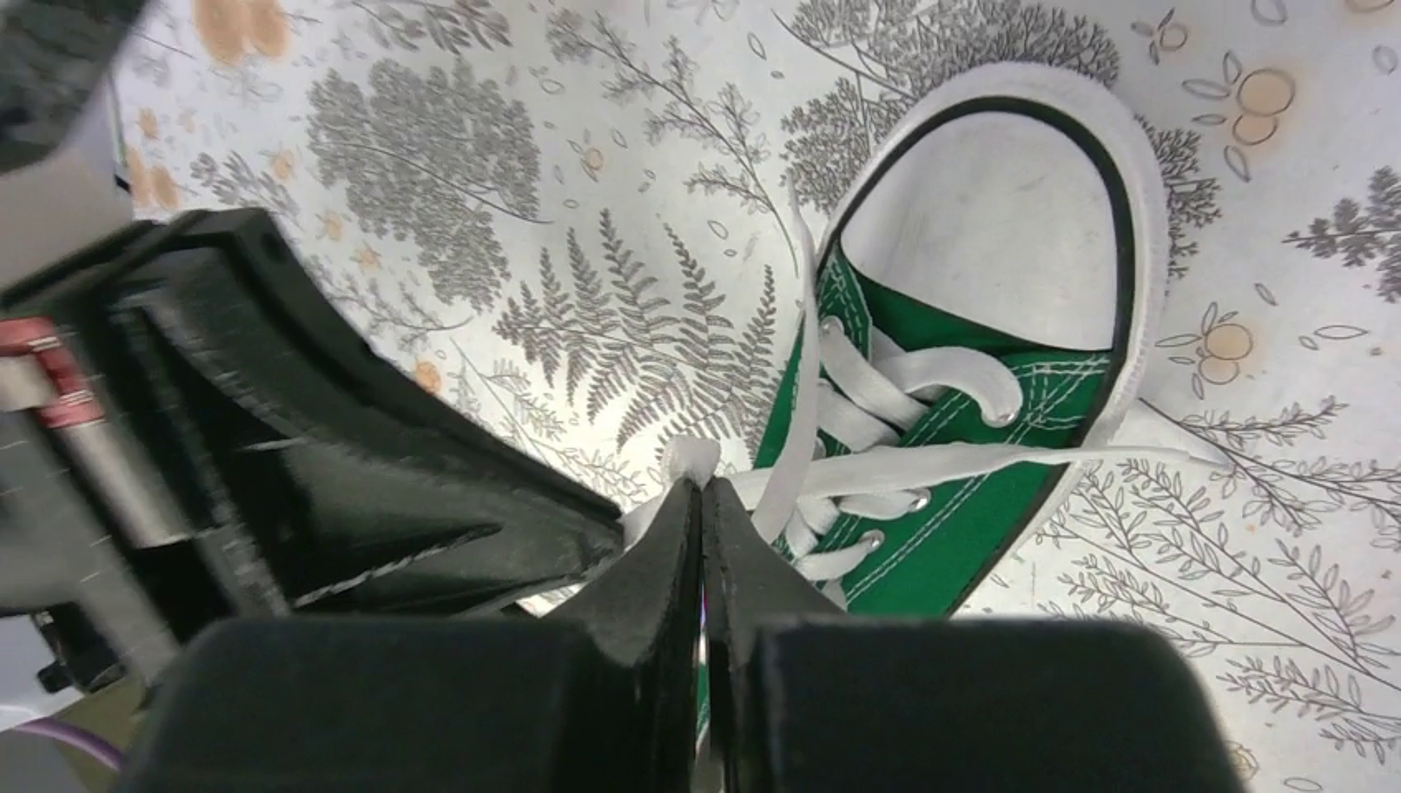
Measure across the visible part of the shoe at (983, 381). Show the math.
Physical span ≈ 10.6 cm
Edge pixels: (856, 181), (1060, 503)
Span in pixels = √((1060 - 856)² + (503 - 181)²) = 381 px
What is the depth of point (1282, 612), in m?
0.20
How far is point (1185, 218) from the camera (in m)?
0.18
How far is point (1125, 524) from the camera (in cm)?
21.2
